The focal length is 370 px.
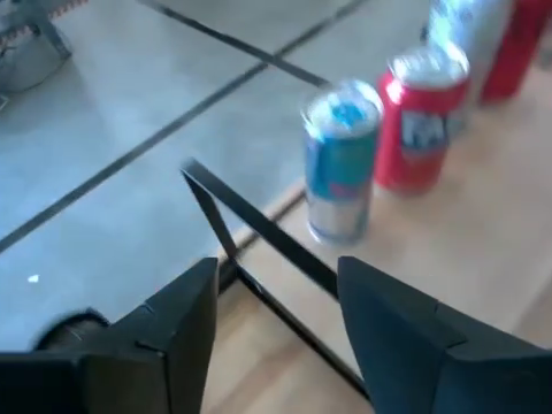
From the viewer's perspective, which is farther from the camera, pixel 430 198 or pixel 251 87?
pixel 251 87

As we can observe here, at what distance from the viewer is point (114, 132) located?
189.8cm

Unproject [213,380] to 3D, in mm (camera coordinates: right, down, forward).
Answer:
(-55, 151, 318)

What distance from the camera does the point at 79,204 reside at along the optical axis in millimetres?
1618

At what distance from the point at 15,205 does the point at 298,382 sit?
1843 mm

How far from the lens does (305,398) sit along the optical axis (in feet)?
0.996

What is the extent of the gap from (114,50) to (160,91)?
2.269 feet

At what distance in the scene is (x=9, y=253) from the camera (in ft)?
4.881

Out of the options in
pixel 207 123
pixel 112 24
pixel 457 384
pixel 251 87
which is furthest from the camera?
pixel 112 24

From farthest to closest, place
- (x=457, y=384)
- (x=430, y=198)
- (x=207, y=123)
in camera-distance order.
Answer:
(x=207, y=123) → (x=430, y=198) → (x=457, y=384)

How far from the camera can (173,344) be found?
60 mm

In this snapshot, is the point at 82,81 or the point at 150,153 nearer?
the point at 150,153

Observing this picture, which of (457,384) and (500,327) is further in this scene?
(500,327)

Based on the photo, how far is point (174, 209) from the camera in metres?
1.539

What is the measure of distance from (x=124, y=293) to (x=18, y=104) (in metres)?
1.652

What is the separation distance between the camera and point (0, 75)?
2.355 m

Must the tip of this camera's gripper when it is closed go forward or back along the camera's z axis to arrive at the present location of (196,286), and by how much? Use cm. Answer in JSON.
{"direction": "back", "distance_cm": 2.8}

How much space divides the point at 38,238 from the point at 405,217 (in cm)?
164.5

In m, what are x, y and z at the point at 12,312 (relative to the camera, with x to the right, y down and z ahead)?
(-0.999, 0.398, 1.321)

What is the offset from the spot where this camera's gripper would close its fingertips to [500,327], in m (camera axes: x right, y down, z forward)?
(0.161, 0.067, 0.171)

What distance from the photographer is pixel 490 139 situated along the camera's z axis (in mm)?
390

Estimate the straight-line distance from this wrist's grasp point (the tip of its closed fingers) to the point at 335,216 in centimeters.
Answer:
19.8

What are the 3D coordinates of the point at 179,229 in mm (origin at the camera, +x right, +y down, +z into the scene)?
(-389, 90, 1477)

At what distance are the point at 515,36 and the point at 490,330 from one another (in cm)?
38.1

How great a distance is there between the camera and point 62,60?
240.4 centimetres

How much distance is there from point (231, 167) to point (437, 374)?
1.622 metres

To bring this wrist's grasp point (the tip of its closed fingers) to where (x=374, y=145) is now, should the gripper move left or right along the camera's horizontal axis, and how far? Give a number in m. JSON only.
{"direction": "right", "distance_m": 0.062}
